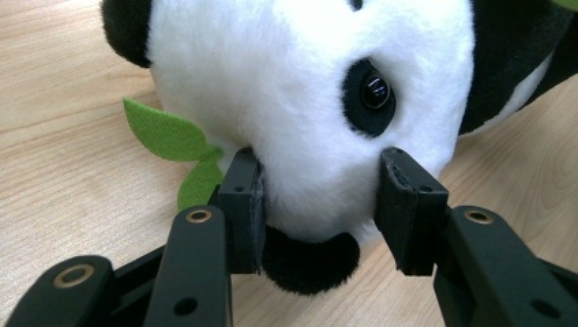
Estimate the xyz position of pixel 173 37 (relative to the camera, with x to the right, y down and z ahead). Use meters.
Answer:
(-0.035, -0.039, 0.090)

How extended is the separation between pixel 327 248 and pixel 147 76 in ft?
0.439

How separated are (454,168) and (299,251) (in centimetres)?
16.8

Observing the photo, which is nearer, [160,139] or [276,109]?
[276,109]

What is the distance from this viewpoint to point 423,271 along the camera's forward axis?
0.078 metres

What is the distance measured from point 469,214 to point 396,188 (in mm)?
18

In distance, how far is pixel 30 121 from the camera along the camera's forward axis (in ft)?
0.434

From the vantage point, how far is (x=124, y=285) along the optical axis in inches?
2.51

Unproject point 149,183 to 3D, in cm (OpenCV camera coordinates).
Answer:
(-6.6, 0.9, 13.9)

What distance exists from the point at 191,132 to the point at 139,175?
50 millimetres

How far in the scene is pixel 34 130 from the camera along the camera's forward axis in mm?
132

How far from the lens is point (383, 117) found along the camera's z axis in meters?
0.088

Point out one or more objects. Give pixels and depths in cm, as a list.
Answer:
- white muzzle (307, 102): 9.0 cm
- green leaf (164, 132): 11.0 cm

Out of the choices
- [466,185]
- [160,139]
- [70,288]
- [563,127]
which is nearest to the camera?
[70,288]

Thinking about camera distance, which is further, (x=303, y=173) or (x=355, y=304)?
(x=355, y=304)

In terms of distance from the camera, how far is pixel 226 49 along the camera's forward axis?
8.6 cm

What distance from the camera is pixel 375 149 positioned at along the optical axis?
9.0 cm

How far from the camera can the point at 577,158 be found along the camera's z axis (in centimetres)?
26.9
